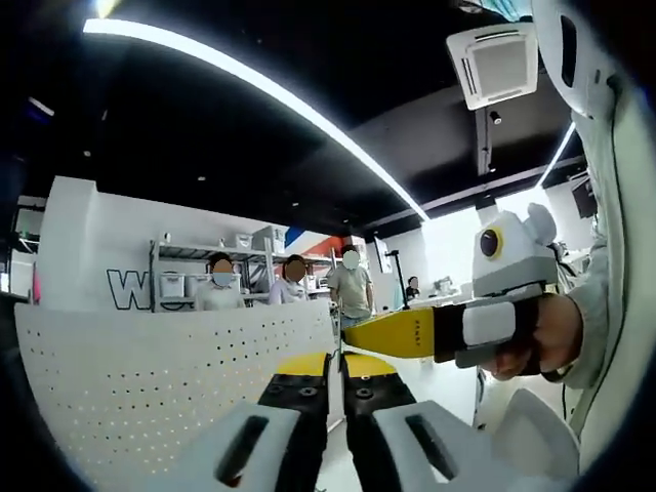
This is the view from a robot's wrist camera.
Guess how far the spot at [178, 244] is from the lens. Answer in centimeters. Around 193 centimetres.
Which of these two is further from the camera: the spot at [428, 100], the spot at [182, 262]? The spot at [182, 262].
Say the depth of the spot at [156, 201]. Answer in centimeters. Around 216 centimetres.
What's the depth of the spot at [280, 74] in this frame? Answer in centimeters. Around 148 centimetres.
